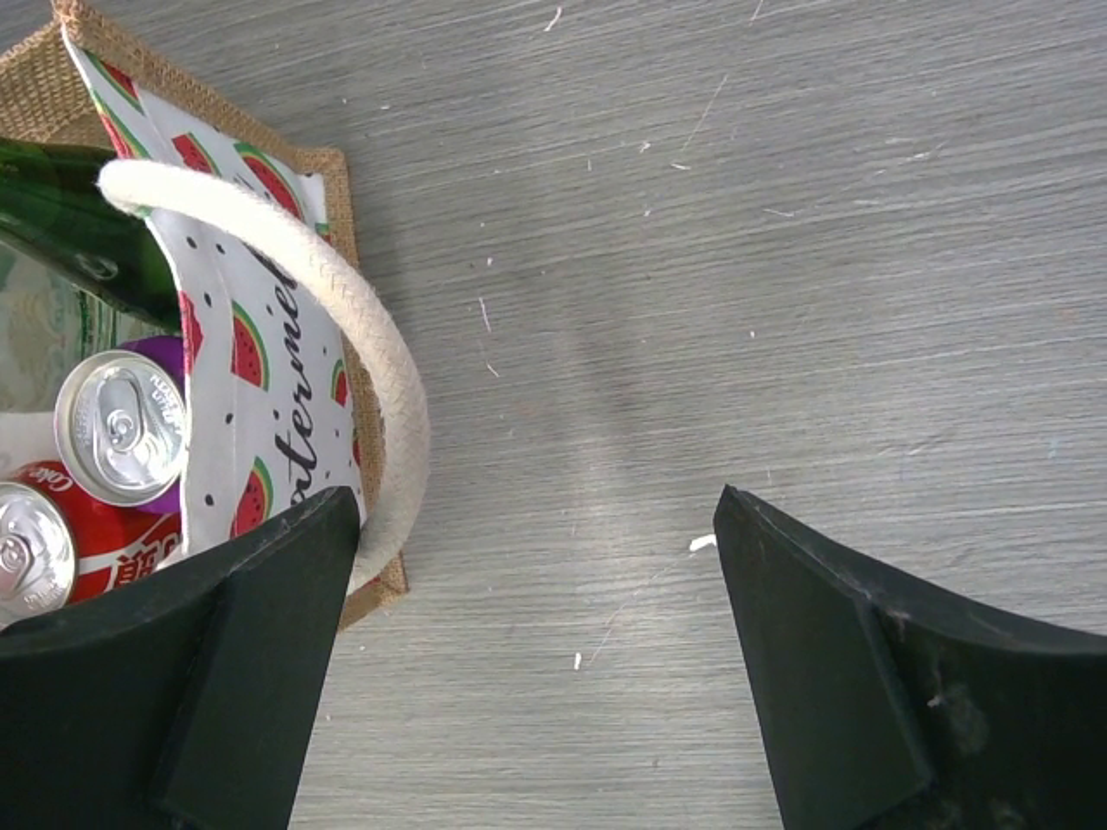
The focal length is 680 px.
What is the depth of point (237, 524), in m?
0.208
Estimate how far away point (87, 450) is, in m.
0.236
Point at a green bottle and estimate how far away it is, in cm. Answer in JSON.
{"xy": [56, 215], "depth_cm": 19.7}
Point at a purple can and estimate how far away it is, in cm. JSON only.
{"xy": [121, 414], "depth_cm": 23.1}
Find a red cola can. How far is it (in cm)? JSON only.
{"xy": [71, 545], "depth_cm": 23.9}
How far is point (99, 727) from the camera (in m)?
0.065
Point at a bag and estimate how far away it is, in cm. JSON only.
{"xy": [286, 327], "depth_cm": 24.6}
